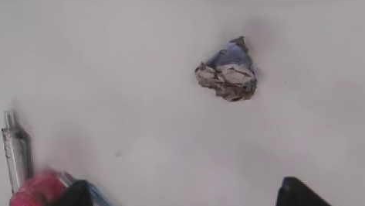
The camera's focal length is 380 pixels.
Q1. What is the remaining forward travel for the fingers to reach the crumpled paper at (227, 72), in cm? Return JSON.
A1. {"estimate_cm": 10.5}

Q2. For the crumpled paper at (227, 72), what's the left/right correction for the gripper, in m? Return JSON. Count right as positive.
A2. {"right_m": 0.028}

